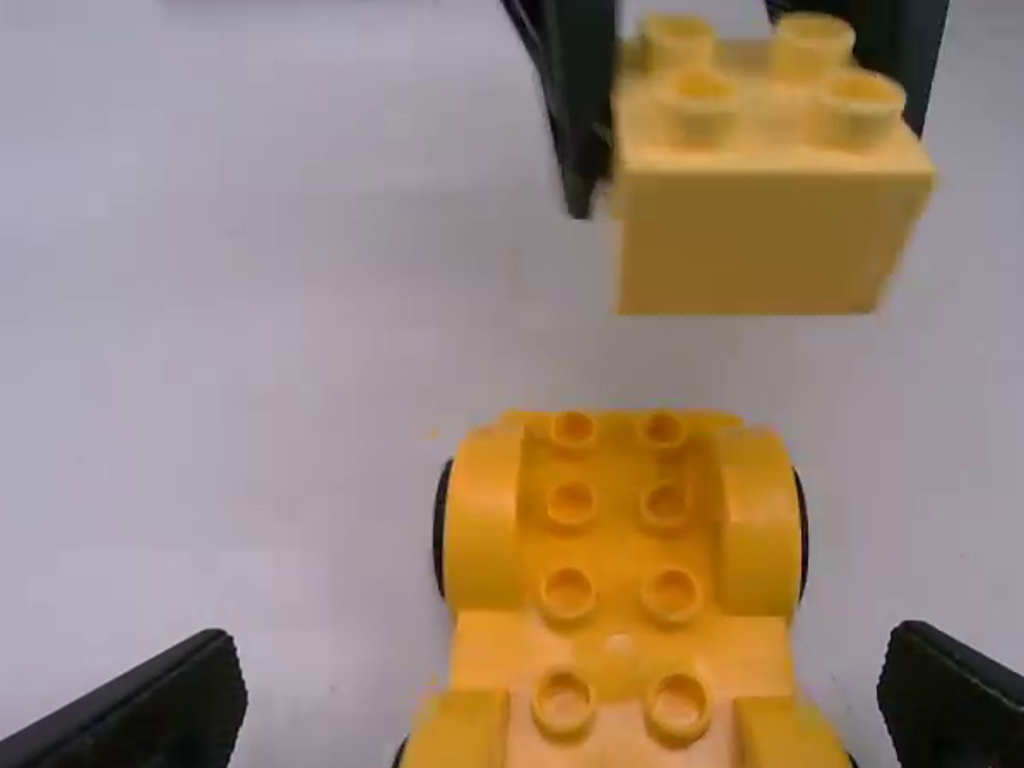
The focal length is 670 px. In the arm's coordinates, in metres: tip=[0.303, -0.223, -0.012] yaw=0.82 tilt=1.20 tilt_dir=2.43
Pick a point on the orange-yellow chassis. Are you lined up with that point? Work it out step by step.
Orange-yellow chassis: pixel (620, 592)
Going straight down, the gripper lands at: (568, 671)
Error right in the picture ~ 0.008 m
Error up in the picture ~ 0.013 m
Picture right, in the arm's axes = (cos(yaw), sin(yaw)) = (cos(0.82), sin(0.82)) = (0.682, 0.731)
Picture up, in the arm's axes = (-sin(yaw), cos(yaw)) = (-0.731, 0.682)
Move = error right * picture right + error up * picture up = 0.008 * (0.682, 0.731) + 0.013 * (-0.731, 0.682) = (-0.004, 0.015) m
Goal = tip + move = (0.303, -0.223) + (-0.004, 0.015) = (0.299, -0.208) m
Length of the move = sqrt((-0.004)**2 + 0.015**2) = 0.016 m
Lined up (within 0.02 m)? 0.016 < 0.02, so yes
